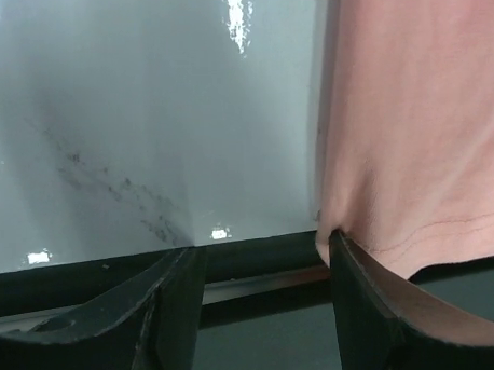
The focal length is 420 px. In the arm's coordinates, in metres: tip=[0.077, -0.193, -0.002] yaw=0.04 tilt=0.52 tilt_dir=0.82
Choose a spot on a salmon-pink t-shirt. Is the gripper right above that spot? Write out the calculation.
Salmon-pink t-shirt: pixel (468, 142)
Spot straight below the gripper: (264, 245)
Offset right in the image ≈ 0.068 m
Offset up in the image ≈ 0.034 m
Image right, in the arm's axes = (cos(yaw), sin(yaw)) = (cos(0.04), sin(0.04)) = (0.999, 0.040)
Image up, in the arm's axes = (-sin(yaw), cos(yaw)) = (-0.040, 0.999)
Move = offset right * image right + offset up * image up = 0.068 * (0.999, 0.040) + 0.034 * (-0.040, 0.999) = (0.067, 0.037) m
New position = tip + move = (0.077, -0.193) + (0.067, 0.037) = (0.144, -0.156) m
Length of the move = sqrt(0.067^2 + 0.037^2) = 0.077 m
Lined up (within 0.02 m)? 0.077 >= 0.02, so no
